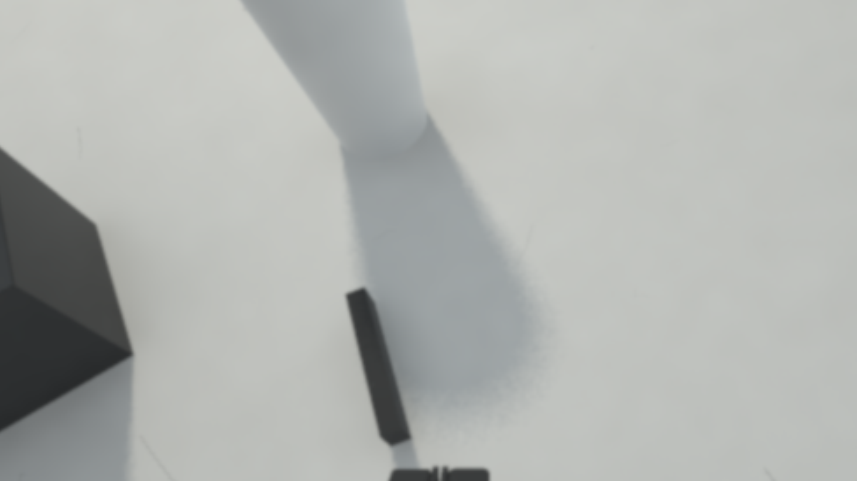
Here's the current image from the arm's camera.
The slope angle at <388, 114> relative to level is 84°.
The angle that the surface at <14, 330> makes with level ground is 90°.
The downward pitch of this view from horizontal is 55°.
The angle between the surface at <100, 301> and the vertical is 0°.
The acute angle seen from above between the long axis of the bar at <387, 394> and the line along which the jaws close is 72°.
